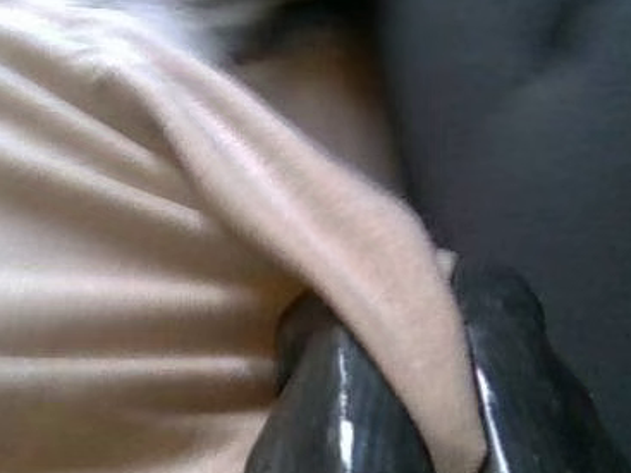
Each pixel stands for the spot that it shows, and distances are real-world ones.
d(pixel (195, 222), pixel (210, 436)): 3.1cm
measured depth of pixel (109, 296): 9.8cm
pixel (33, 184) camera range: 11.1cm
